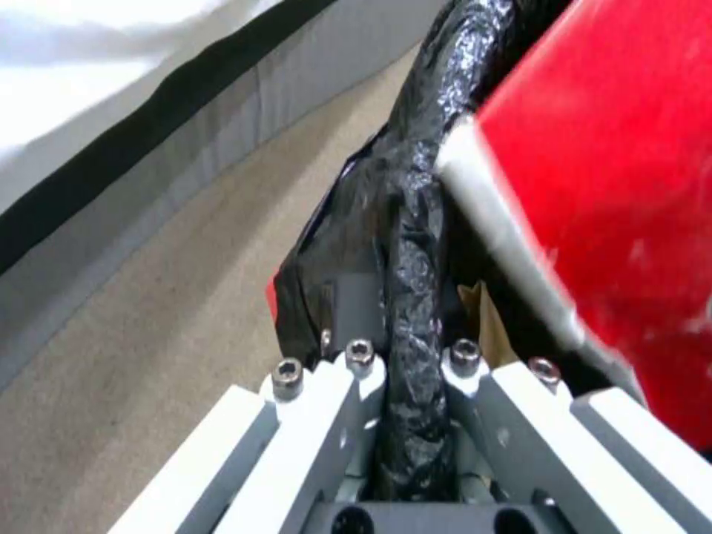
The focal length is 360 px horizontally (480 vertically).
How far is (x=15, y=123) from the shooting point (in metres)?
0.234

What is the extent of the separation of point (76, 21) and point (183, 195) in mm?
383

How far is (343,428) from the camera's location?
79mm

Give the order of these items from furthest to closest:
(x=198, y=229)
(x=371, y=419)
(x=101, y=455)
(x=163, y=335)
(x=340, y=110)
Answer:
(x=340, y=110) > (x=198, y=229) > (x=163, y=335) > (x=101, y=455) > (x=371, y=419)

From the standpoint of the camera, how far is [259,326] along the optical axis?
0.551 meters

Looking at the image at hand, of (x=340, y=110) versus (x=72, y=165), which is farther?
(x=340, y=110)

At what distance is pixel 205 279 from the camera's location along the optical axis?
0.574 metres

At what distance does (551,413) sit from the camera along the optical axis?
71 mm

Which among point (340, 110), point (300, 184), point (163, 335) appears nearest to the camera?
point (163, 335)

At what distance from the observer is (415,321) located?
93 mm

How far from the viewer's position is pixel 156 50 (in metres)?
0.317

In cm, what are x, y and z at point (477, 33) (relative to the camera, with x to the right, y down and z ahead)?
(3.8, -5.5, 11.4)

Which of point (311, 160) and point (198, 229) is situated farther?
point (311, 160)

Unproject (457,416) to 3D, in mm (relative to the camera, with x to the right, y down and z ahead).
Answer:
(26, 29, 93)

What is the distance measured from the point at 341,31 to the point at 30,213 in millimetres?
621

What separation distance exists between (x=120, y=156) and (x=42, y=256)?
0.169 metres

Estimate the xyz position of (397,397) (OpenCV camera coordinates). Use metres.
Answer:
(0.010, 0.024, 0.088)

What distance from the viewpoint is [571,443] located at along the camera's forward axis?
65mm

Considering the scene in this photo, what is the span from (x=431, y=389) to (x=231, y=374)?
18.59 inches

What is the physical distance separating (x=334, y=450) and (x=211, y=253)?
576mm

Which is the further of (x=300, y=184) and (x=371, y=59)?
(x=371, y=59)

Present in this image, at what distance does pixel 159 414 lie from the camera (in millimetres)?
467

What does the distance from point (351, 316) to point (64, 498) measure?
49.0cm
